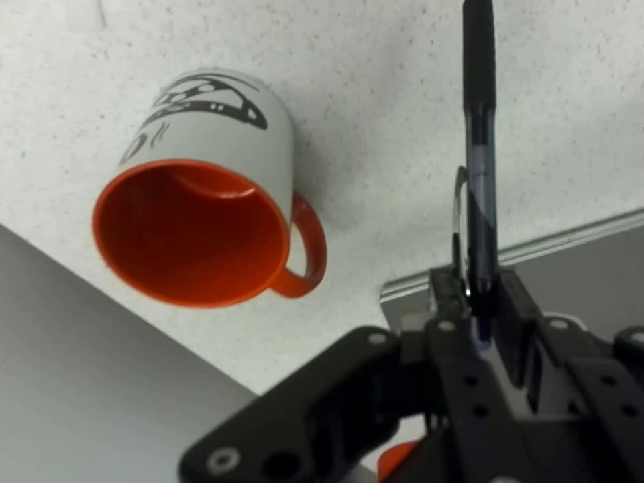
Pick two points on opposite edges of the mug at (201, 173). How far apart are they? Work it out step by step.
Physical size: about 12.2 cm
Endpoints: (189, 72), (217, 306)
Apparent size = sqrt((217 - 189)^2 + (306 - 72)^2) = 236 px
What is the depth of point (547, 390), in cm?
11.6
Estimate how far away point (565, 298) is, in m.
0.406
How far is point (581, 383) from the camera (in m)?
0.097
